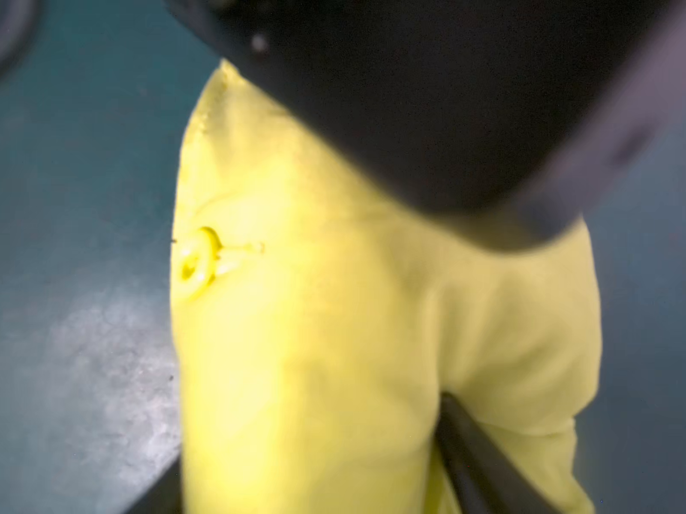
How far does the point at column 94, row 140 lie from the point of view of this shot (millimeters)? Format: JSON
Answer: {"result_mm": 114}
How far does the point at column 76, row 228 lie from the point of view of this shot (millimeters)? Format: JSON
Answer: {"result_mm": 111}
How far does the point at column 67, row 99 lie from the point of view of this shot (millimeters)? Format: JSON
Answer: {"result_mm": 113}
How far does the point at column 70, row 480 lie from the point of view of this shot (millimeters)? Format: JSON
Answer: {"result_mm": 105}
